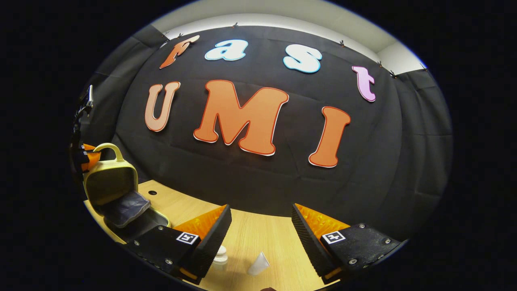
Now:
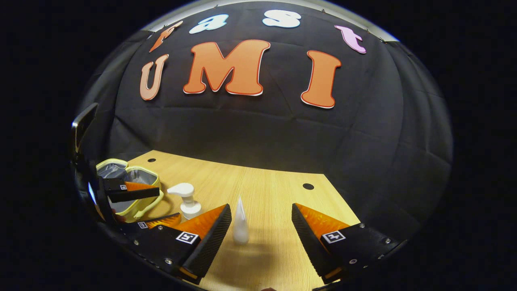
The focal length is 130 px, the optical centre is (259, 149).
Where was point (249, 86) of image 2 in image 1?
[262, 146]
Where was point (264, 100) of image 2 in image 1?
[274, 160]
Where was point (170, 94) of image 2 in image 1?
[179, 134]
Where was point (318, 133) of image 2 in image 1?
[318, 189]
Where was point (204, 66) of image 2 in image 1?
[218, 112]
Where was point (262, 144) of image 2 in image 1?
[266, 196]
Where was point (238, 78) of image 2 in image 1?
[253, 135]
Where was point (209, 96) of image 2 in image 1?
[221, 148]
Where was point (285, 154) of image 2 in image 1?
[286, 205]
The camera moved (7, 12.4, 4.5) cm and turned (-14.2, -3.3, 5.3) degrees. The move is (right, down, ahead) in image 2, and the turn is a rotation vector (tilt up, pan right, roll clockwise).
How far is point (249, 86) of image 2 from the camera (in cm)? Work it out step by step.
Same point in image 1: (262, 146)
Lens distortion: too large to triangulate
Estimated depth ≈ 43.8 cm
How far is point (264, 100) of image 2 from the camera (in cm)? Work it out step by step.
Same point in image 1: (274, 160)
Lens distortion: too large to triangulate
Estimated depth ≈ 46.4 cm
